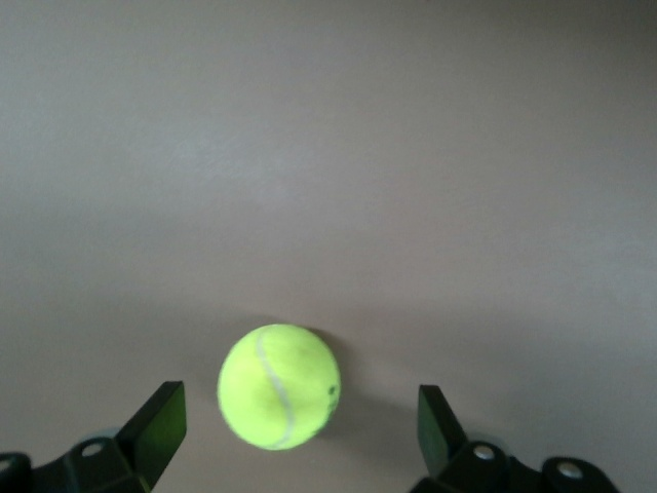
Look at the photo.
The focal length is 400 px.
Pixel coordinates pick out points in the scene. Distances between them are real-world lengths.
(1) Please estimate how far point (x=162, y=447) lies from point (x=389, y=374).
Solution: 5.8 in.
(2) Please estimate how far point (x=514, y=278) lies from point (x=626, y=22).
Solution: 6.4 in.
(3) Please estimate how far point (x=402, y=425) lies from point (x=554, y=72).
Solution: 9.1 in.
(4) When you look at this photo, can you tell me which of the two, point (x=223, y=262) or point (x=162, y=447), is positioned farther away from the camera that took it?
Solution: Point (x=223, y=262).
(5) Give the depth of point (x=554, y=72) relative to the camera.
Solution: 9.2 in.
